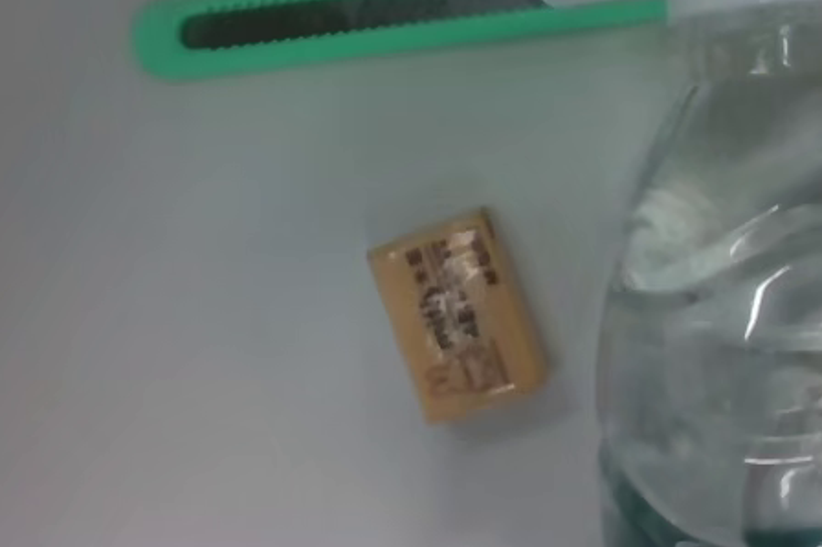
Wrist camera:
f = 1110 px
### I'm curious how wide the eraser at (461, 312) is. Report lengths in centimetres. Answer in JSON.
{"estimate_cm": 2}

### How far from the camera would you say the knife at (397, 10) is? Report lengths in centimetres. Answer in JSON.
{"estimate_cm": 20}

